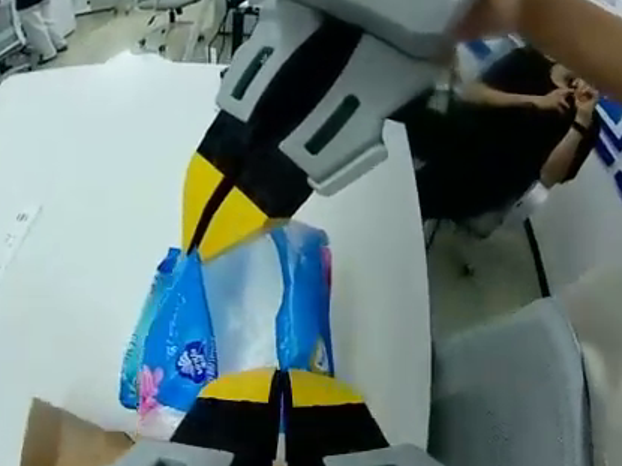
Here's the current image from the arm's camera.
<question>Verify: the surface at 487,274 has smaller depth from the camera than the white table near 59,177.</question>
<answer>No.</answer>
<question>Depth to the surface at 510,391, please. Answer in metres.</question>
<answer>0.243 m.</answer>
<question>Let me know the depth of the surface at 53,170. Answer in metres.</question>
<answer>0.390 m.</answer>
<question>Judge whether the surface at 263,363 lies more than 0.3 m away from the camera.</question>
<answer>No.</answer>
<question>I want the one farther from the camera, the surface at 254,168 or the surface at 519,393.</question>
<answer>The surface at 519,393.</answer>
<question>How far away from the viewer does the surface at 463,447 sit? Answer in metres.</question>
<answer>0.262 m.</answer>
